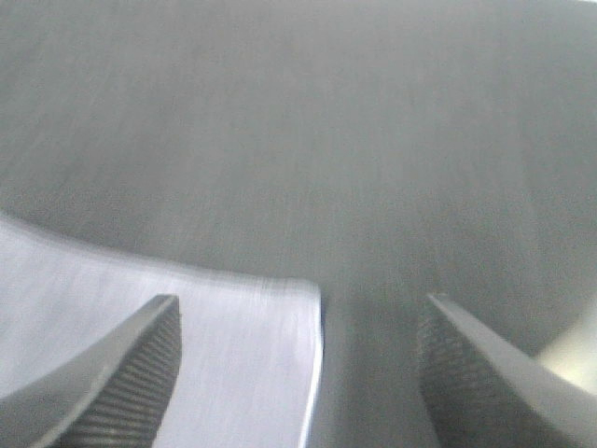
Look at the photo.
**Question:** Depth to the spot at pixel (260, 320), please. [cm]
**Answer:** approx. 37.3 cm

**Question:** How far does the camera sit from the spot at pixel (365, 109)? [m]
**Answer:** approx. 0.494 m

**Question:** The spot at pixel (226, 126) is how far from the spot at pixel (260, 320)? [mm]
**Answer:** approx. 208 mm

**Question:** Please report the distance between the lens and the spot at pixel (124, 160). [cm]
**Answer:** approx. 45.5 cm

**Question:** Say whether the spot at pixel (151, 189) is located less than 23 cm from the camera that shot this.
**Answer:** no

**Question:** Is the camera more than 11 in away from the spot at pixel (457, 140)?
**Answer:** yes

